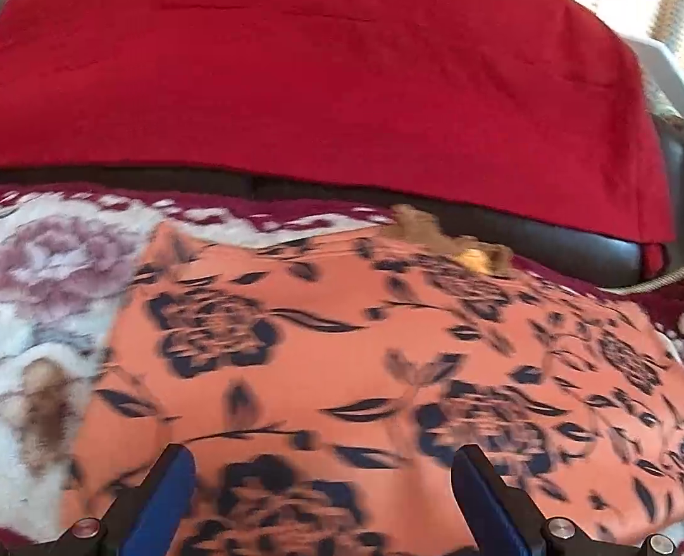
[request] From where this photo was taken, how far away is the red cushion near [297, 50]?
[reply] ~40.4 centimeters
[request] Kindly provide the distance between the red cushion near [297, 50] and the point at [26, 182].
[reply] ~36.8 centimeters
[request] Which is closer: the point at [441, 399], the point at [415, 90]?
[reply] The point at [441, 399]
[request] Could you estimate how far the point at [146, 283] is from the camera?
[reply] ~20.9 centimeters
